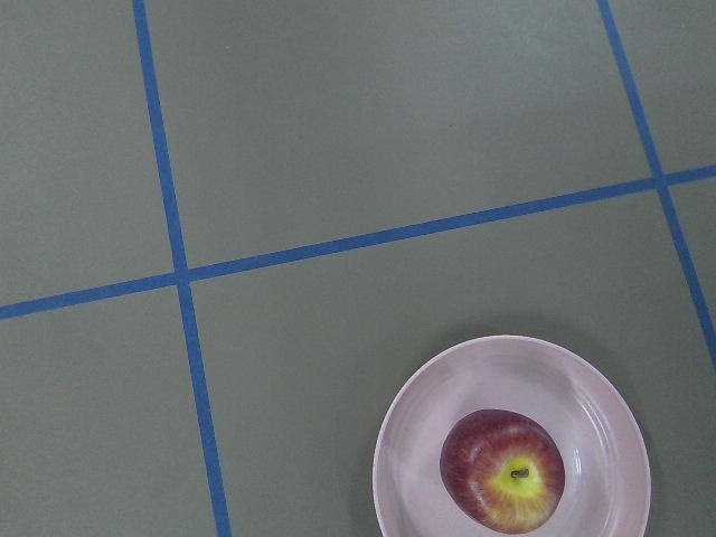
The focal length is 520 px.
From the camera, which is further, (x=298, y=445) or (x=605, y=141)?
(x=605, y=141)

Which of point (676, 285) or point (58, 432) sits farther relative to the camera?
point (676, 285)

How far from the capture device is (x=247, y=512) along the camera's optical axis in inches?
14.86

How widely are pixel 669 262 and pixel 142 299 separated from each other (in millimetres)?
422

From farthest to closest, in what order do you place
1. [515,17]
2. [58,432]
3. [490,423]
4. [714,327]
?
[515,17] → [714,327] → [58,432] → [490,423]

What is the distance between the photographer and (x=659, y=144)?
0.44m

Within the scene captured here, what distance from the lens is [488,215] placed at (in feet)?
1.39

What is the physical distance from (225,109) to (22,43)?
0.18m

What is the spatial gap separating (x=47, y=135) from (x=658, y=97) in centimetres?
51.2

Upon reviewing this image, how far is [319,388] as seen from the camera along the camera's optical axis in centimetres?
39.5

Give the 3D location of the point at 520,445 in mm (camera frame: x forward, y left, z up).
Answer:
(325, -102, -110)

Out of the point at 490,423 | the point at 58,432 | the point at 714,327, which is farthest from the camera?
the point at 714,327

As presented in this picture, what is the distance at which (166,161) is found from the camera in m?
0.42

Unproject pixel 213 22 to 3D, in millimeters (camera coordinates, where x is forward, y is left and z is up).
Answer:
(441, 123, 211)

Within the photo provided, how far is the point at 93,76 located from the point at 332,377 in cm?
31.5

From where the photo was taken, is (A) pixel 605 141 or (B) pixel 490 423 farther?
(A) pixel 605 141

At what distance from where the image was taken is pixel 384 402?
1.296 ft

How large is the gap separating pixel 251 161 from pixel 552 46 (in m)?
0.28

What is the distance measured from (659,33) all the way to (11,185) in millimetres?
562

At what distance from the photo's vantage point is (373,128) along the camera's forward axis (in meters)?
0.43

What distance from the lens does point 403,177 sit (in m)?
0.43

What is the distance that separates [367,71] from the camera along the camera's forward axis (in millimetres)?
440

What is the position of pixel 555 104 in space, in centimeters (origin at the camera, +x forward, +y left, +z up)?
(44.2, -16.8, 14.1)
